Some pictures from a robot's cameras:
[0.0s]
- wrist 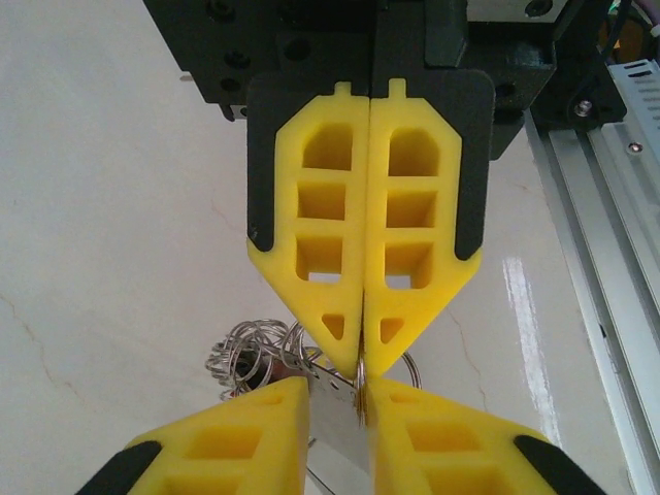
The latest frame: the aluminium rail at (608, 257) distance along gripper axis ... 7.1 inches.
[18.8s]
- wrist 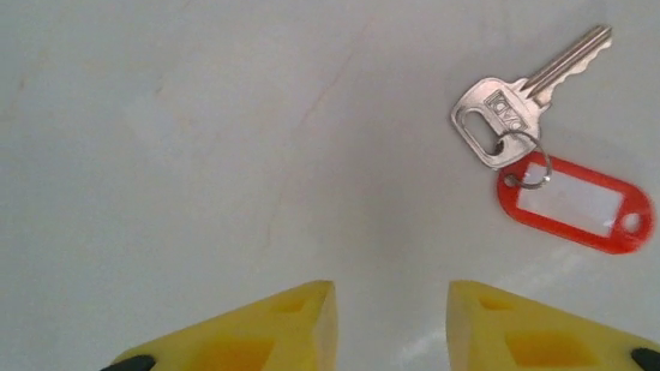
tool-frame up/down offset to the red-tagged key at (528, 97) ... Up 0.8 inches.
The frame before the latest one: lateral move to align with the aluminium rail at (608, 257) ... Right 7.5 inches.
